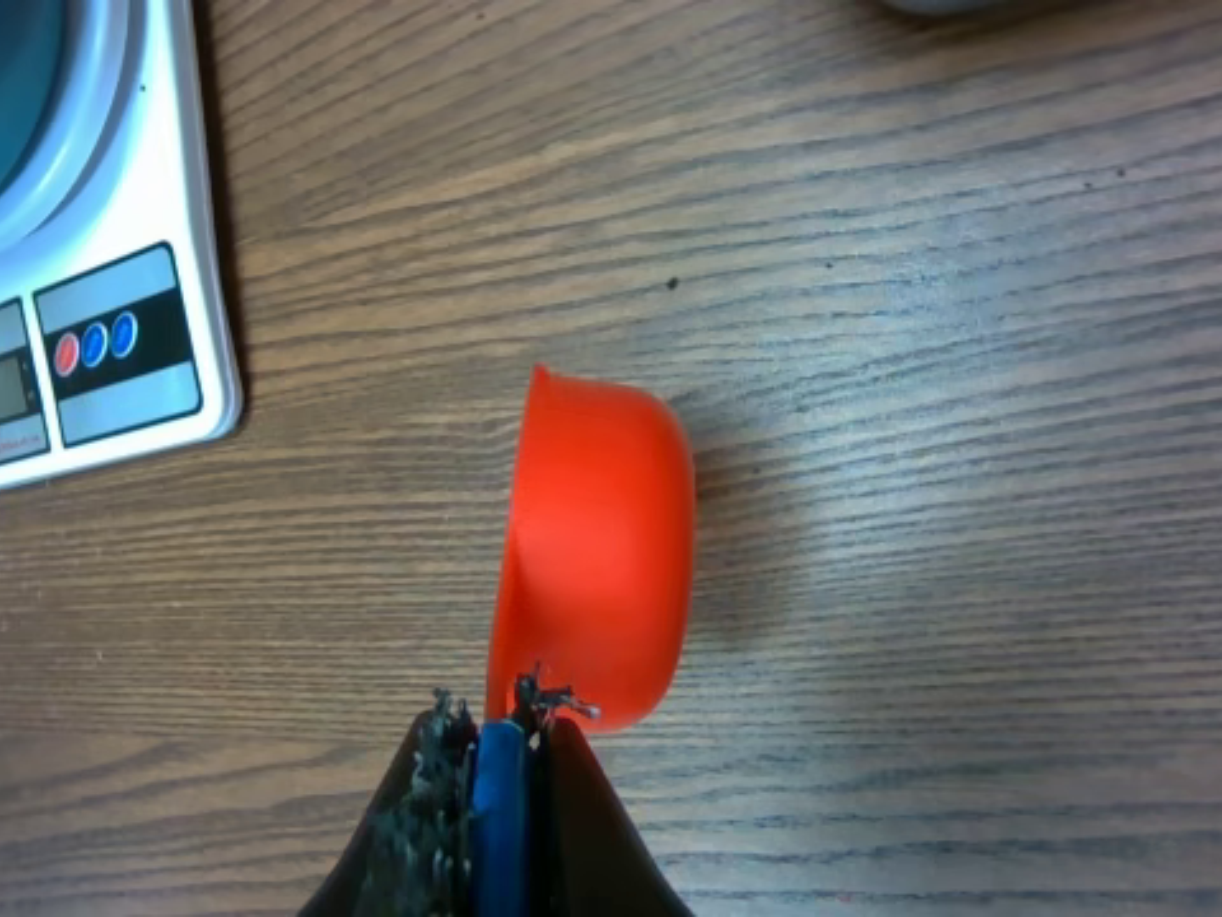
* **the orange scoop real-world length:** 0.055 m.
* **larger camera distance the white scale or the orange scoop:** The white scale.
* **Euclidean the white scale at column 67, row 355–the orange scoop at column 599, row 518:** 0.228 m.
